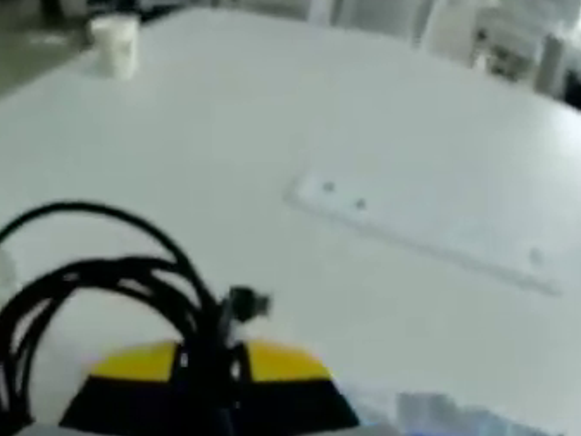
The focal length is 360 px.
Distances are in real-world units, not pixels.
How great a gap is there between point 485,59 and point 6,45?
14.427 ft

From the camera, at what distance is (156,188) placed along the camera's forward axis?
30.8 centimetres

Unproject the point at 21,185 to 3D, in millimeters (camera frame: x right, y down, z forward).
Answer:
(-255, -27, 282)

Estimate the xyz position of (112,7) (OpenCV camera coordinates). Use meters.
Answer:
(-1.263, -1.584, 2.178)

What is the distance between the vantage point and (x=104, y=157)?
1.083ft

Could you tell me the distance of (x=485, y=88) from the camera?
0.622m

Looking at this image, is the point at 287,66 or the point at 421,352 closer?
the point at 421,352

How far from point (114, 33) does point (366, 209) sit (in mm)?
405

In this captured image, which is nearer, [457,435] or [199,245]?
[457,435]

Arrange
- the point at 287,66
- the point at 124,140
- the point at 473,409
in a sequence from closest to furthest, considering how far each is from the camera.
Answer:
the point at 473,409, the point at 124,140, the point at 287,66

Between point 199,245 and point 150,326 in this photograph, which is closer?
point 150,326

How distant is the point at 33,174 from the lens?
0.296 metres

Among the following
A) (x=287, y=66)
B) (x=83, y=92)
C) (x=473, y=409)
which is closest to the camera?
(x=473, y=409)

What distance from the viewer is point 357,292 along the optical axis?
26.3cm

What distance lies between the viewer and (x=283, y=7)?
1936 millimetres

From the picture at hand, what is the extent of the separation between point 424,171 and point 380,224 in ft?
0.365

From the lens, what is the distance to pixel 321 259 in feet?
0.921

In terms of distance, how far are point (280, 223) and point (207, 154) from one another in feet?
0.373

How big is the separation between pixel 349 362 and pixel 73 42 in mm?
3701

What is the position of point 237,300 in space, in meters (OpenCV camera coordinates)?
(-0.017, 0.029, 0.123)

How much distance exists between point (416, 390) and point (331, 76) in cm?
45.8

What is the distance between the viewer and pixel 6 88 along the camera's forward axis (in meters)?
1.970

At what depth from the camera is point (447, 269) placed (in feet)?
0.948
